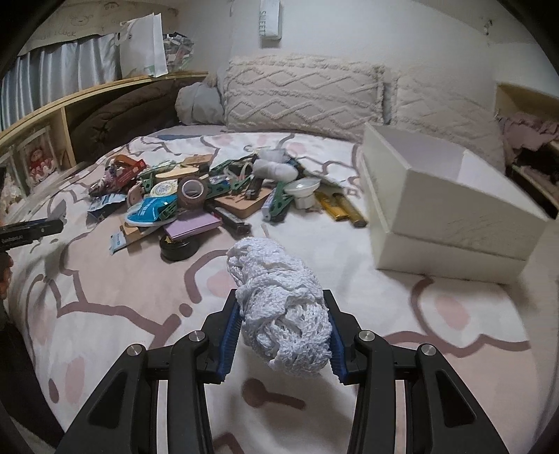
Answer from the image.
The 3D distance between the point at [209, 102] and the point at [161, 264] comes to 36.1 inches.
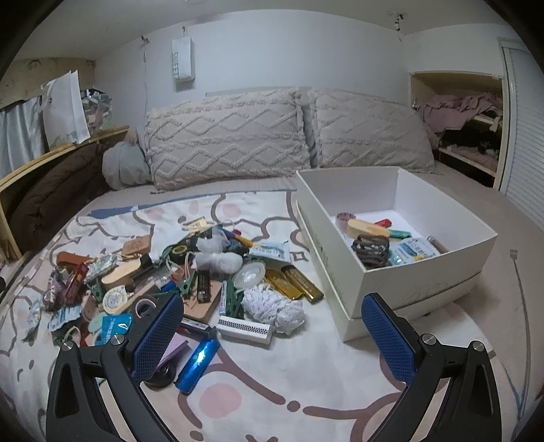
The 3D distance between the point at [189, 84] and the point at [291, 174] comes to 34.6 inches.
